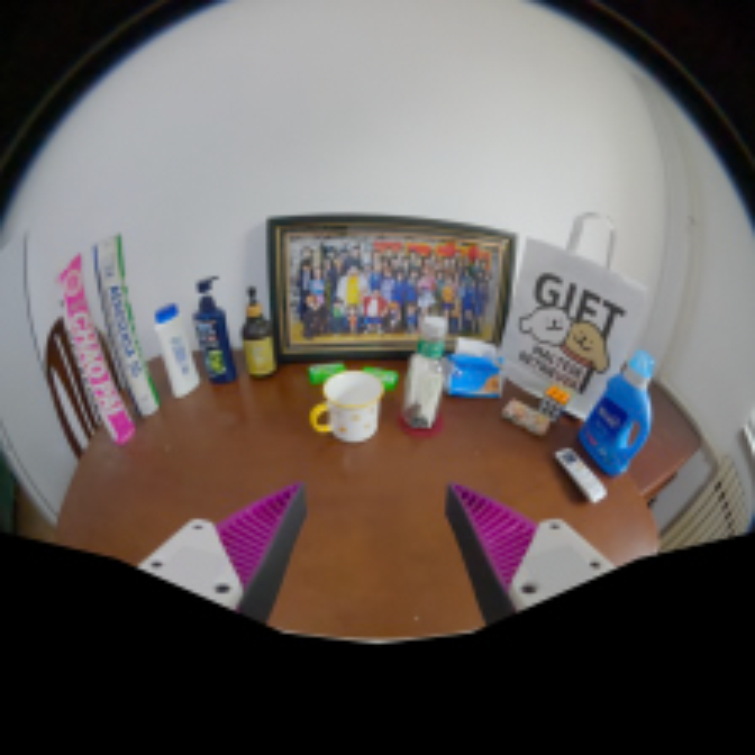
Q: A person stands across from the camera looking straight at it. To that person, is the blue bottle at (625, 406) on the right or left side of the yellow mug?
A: Left.
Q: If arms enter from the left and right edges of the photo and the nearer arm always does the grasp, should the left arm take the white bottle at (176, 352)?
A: Yes.
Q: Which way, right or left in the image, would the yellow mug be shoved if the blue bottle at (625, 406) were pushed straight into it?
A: Left.
